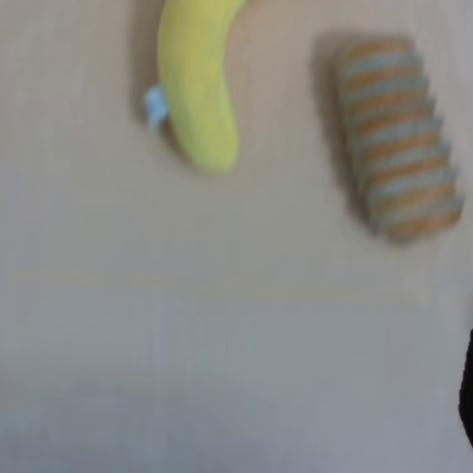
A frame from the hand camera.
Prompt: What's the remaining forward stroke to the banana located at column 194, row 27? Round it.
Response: 12 inches

